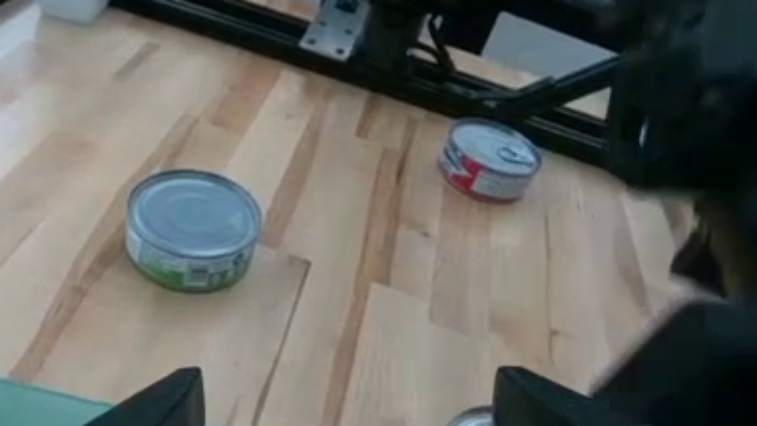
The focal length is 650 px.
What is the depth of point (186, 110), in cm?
55.3
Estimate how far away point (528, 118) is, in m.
0.65
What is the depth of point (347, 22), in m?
0.70
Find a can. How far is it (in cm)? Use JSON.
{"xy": [192, 210], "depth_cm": 41.2}
